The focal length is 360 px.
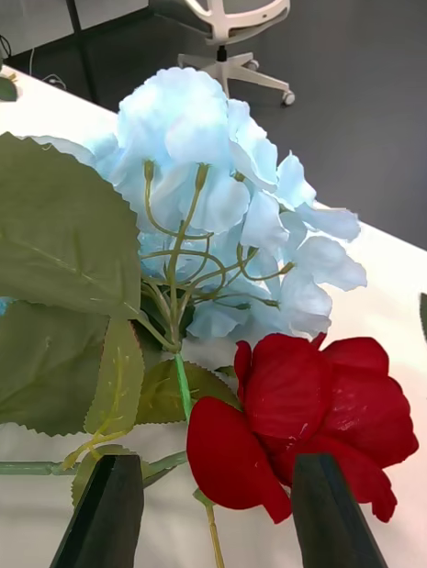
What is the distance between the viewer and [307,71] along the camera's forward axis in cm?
207.4

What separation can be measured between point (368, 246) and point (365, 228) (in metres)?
0.020

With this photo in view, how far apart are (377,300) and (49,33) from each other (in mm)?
2664

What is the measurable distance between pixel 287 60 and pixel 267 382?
2.483m

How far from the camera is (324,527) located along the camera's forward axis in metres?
0.086

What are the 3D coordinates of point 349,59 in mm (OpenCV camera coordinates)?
(822, -1363, 2177)

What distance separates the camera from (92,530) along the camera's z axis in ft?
0.252

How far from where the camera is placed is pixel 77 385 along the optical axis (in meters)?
0.193

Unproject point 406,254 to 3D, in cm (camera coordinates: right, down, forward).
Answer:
(14.5, -2.2, 27.2)

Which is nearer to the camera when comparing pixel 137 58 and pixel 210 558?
pixel 210 558

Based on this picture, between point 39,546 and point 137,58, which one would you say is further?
point 137,58

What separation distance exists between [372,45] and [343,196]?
5.084ft

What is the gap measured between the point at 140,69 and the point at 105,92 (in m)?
0.316

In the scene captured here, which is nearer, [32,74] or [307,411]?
[307,411]

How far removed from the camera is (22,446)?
186 millimetres

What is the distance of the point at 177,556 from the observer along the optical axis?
0.160 metres

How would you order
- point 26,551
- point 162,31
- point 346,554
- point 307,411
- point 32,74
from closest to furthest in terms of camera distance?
point 346,554 → point 307,411 → point 26,551 → point 32,74 → point 162,31

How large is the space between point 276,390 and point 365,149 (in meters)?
1.744

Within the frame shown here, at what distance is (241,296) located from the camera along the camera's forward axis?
0.695 feet

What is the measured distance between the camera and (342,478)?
0.324 ft

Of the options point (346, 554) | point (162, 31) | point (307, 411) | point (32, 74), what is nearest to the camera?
point (346, 554)

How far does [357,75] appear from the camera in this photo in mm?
2048

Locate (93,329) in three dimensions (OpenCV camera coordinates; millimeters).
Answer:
(-65, 25, 194)
